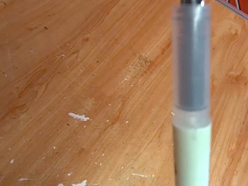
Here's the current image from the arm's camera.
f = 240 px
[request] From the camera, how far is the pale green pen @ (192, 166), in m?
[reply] 0.069 m
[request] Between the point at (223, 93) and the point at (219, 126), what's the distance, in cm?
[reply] 6.4 cm
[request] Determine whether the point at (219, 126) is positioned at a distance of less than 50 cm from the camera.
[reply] Yes
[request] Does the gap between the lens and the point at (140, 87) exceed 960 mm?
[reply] No
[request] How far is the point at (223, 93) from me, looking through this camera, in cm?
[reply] 40.1 cm
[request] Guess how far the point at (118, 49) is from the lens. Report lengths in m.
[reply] 0.436 m
